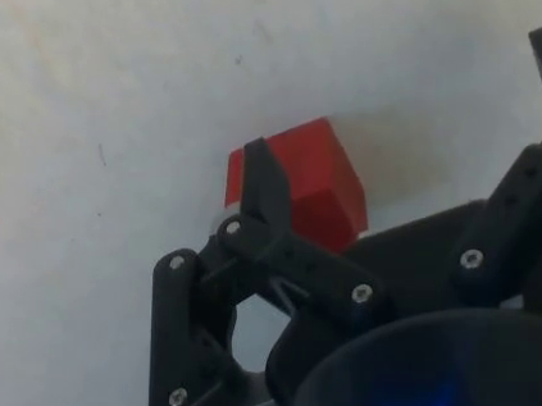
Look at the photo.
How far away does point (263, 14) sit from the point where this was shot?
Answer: 31.1 cm.
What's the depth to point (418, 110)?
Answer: 33.9 cm.
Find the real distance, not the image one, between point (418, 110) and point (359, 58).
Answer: 3.8 cm.
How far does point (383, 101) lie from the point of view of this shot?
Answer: 33.6 cm.
